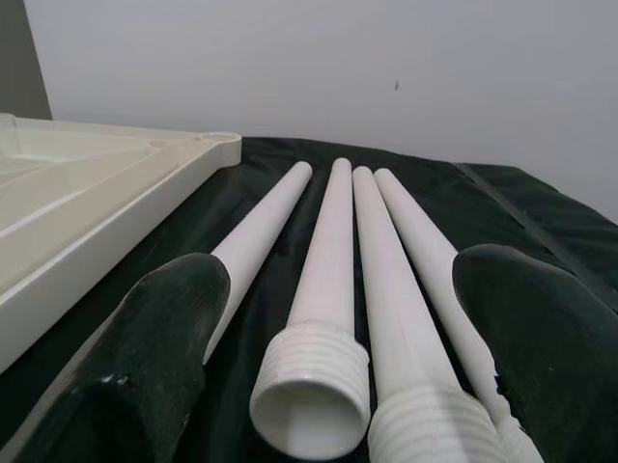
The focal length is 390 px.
Query: Do you think point (59, 88) or point (64, 315) is closer to the camera?
Result: The closer one is point (64, 315).
Query: Find the depth of point (259, 309). [millimetres]
Result: Estimated at 218 millimeters.
Query: What distance is point (334, 29) from the camera at? [millimetres]
Result: Looks like 486 millimeters.
Query: In this picture, how far from the camera is point (509, 273)? [millimetres]
Result: Roughly 79 millimeters.
